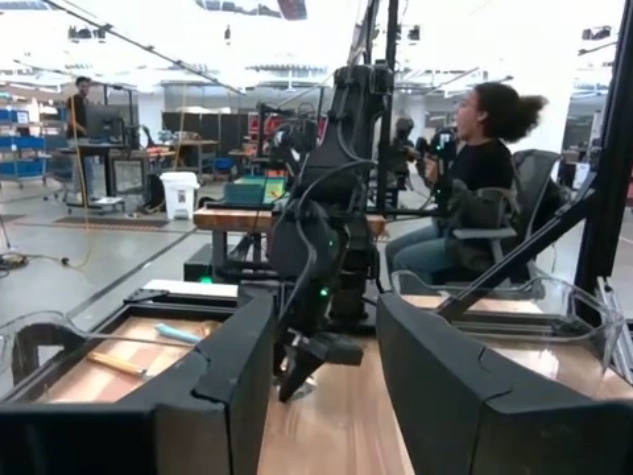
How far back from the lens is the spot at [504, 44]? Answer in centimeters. Approximately 484.2 cm.
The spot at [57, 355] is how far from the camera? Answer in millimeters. Approximately 532 mm.
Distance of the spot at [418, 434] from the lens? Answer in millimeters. Approximately 82 mm.
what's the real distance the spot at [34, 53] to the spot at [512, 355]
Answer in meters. Approximately 5.935 m.
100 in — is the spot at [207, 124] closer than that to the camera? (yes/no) No.
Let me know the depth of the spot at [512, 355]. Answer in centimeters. Approximately 60.8 cm.
